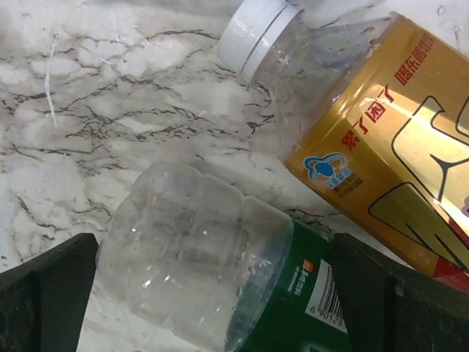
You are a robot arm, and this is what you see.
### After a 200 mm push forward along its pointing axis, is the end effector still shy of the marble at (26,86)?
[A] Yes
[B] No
[B] No

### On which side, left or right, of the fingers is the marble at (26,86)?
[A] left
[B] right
[A] left

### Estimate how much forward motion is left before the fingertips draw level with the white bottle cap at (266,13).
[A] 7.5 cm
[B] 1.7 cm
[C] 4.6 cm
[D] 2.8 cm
[C] 4.6 cm

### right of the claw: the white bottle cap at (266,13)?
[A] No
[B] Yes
[B] Yes

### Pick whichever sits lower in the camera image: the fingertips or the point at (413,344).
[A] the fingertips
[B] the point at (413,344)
[B] the point at (413,344)

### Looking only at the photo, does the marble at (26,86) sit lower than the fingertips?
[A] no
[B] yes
[A] no

